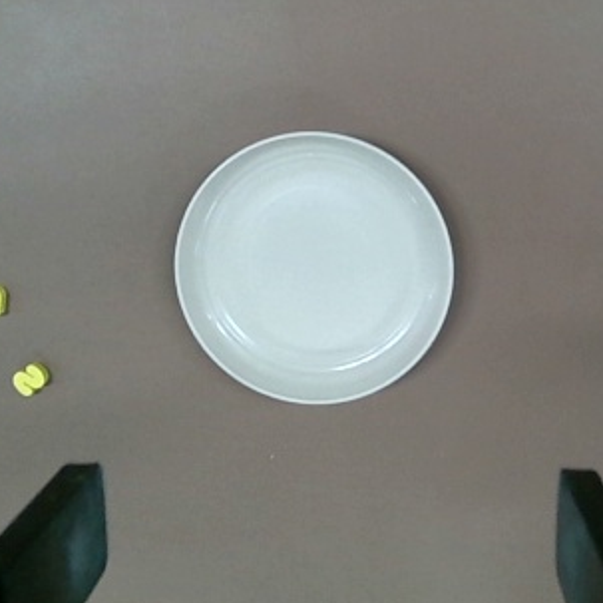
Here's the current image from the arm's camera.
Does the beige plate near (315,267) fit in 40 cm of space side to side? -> yes
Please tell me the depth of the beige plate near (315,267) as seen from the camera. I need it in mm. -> 568
